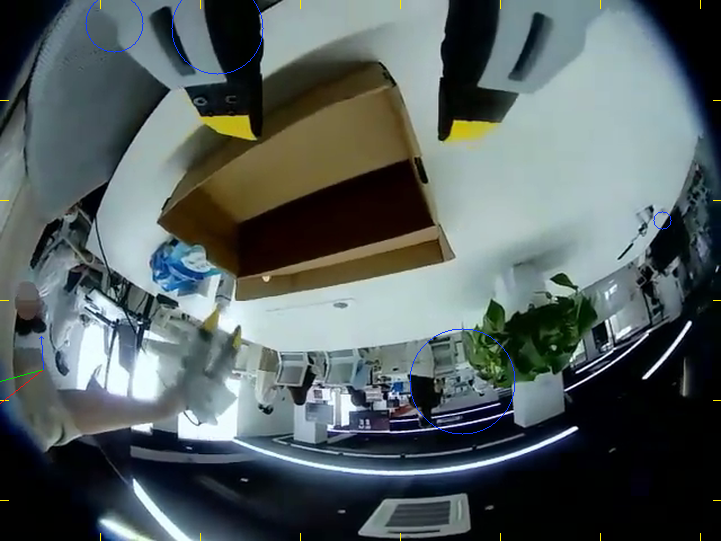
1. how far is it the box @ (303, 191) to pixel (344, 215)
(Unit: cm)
About 6.9 cm.
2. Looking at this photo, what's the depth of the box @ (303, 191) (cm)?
Maybe 31.1 cm.
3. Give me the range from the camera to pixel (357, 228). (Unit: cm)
27.7 cm or so.
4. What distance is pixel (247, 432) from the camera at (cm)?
Roughly 368.2 cm from the viewpoint.
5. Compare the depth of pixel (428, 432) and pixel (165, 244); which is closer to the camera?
Pixel (165, 244) sits closer.
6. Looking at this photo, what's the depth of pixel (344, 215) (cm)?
I'd say 29.3 cm.
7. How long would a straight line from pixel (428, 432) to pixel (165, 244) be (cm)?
Estimated: 669.4 cm.
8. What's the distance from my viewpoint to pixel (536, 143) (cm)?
Approximately 22.8 cm.
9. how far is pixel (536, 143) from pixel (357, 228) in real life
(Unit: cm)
Roughly 28.0 cm in a straight line.
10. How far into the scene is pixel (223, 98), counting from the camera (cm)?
Around 6.8 cm.
